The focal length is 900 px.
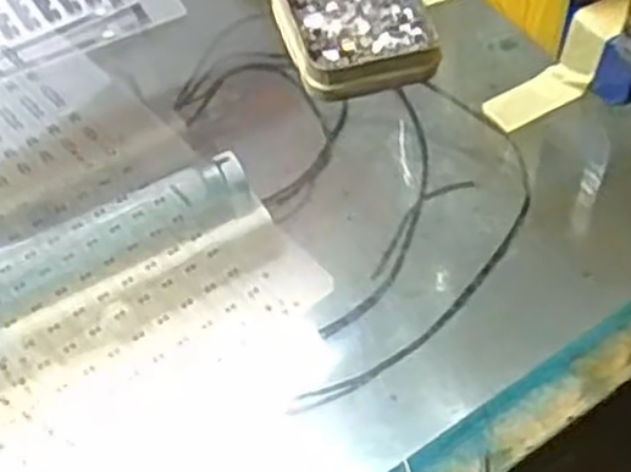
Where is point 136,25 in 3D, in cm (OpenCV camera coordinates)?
(-8.5, -10.0, 43.8)

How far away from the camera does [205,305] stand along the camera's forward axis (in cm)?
32.8

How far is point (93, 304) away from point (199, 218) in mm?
54

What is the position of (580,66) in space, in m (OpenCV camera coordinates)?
(0.113, -0.072, 0.387)

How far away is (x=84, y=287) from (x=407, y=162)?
31.0 centimetres

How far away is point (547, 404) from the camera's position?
0.30 metres

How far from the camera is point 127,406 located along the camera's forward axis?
30.3 centimetres

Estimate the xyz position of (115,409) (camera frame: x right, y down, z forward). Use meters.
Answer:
(-0.067, 0.058, 0.302)

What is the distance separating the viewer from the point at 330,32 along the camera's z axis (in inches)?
16.47

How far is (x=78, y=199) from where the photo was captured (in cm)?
36.6

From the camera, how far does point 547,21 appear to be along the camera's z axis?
15.57 inches

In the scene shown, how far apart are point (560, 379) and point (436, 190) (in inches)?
11.28

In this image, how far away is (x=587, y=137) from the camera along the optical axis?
605 millimetres

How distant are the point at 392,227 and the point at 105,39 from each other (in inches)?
8.73

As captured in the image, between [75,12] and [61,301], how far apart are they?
17.3cm

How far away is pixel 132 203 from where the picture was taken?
1.189 ft

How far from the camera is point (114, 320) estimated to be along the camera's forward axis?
0.33 m
